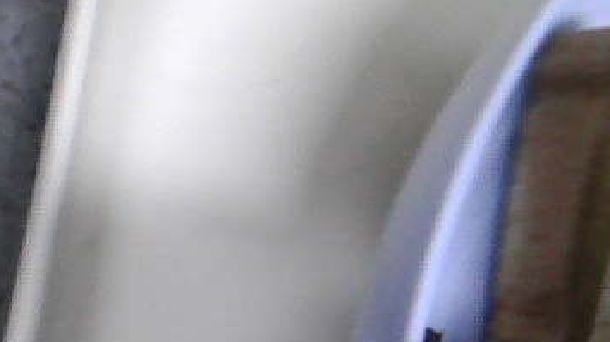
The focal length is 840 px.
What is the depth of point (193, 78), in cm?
15.2
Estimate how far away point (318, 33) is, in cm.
16.9
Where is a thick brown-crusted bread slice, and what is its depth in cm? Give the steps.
Location: (585, 122)
Edges: (502, 246), (603, 268)
Apparent span = √((603 - 502)² + (268 - 246)²) = 103 px
Physical span ≈ 1.8 cm
Depth = focal length × physical span / apparent span = 840 × 1.8 / 103 = 14.7 cm
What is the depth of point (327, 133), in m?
0.172
